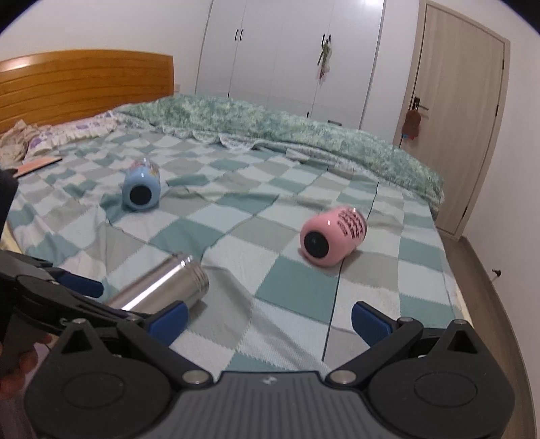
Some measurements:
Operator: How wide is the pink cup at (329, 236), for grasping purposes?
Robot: 0.078 metres
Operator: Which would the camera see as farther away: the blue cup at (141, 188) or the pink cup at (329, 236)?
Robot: The blue cup
